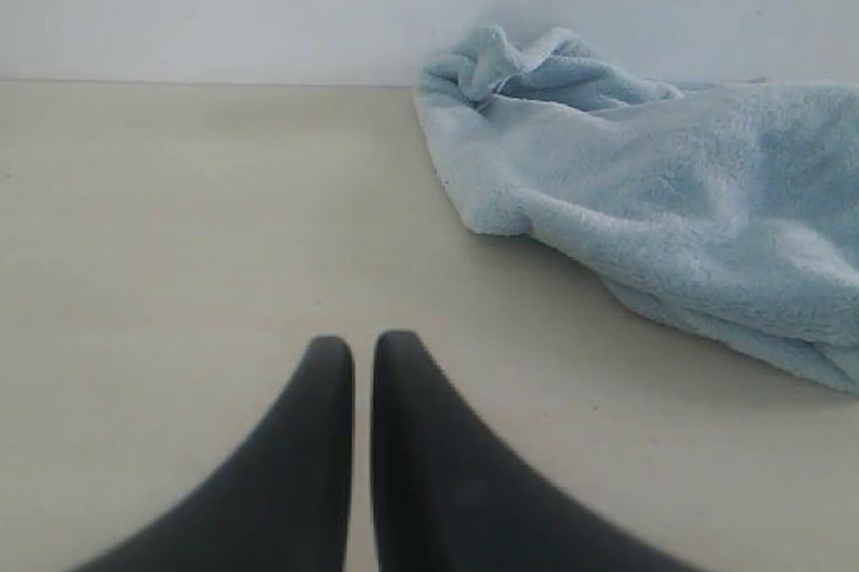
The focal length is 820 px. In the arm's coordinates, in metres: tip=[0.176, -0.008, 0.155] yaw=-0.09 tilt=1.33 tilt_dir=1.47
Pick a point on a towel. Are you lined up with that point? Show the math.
Towel: at (734, 209)
Spot straight below the gripper: below the image
Gap right in the image ≈ 0.204 m
Gap up in the image ≈ 0.286 m
Image right, in the arm's axes = (cos(yaw), sin(yaw)) = (cos(-0.09), sin(-0.09)) = (0.996, -0.090)
Image up, in the arm's axes = (-sin(yaw), cos(yaw)) = (0.090, 0.996)
Move = gap right × image right + gap up × image up = 0.204 × (0.996, -0.090) + 0.286 × (0.090, 0.996) = (0.229, 0.266) m
New position = tip + move = (0.176, -0.008) + (0.229, 0.266) = (0.405, 0.258) m
Length of the move = √(0.229² + 0.266²) = 0.351 m
Lined up (within 0.02 m)? 0.351 ≥ 0.02, so no
